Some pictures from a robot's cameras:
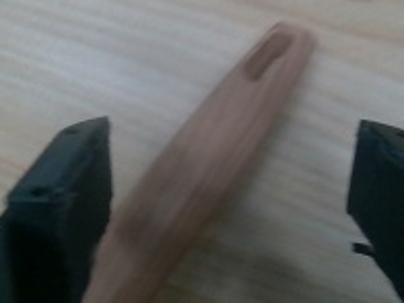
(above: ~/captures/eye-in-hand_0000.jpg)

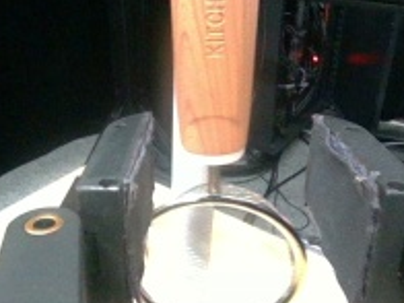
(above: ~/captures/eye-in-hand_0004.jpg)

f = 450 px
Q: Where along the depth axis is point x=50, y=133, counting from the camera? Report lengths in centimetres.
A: 169.1
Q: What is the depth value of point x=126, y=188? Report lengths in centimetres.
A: 7.4
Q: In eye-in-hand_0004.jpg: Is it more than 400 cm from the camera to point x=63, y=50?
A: no
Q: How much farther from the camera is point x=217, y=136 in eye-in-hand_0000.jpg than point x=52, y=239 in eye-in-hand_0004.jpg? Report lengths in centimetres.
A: 7.5
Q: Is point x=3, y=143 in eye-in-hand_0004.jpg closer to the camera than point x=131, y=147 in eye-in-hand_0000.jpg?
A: no
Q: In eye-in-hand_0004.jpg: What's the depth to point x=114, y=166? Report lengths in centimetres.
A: 8.0
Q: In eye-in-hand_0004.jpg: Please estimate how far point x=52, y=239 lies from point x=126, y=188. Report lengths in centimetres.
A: 1.5
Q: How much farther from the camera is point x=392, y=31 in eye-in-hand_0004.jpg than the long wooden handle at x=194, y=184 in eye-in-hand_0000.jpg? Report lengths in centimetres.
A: 133.3
